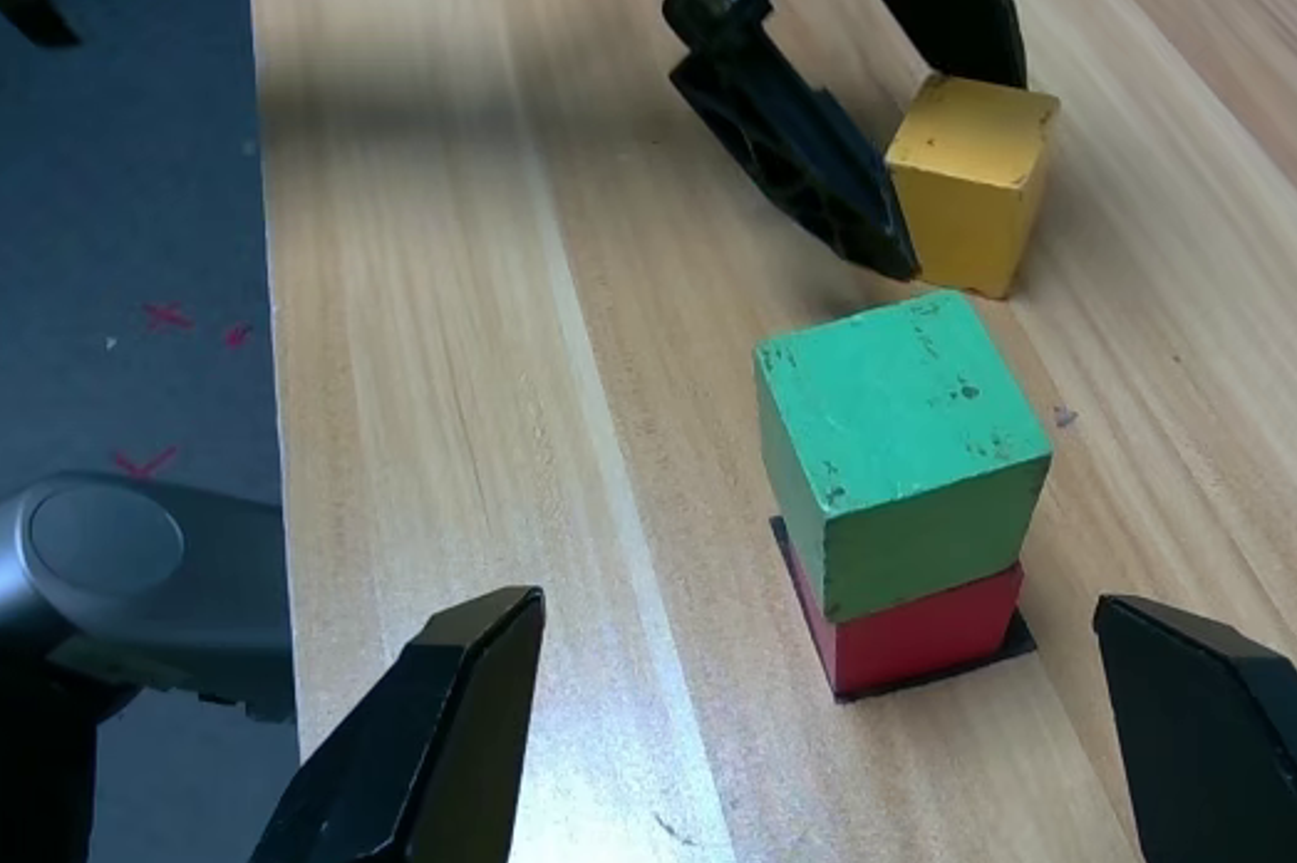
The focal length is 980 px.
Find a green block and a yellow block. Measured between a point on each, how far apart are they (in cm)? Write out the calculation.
Green block: pixel (903, 435), depth ≈ 16.4 cm
Yellow block: pixel (968, 154), depth ≈ 25.3 cm
Difference across the image ≈ 9.2 cm
Depth difference = 25.3 - 16.4 = 8.9 cm
Distance = √(difference across the image² + depth difference²) = √(9.2² + 8.9²) = 12.8 cm
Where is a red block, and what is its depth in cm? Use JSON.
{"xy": [946, 628], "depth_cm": 20.4}
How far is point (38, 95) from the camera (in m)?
1.800
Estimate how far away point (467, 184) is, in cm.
32.0
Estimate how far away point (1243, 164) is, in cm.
29.9
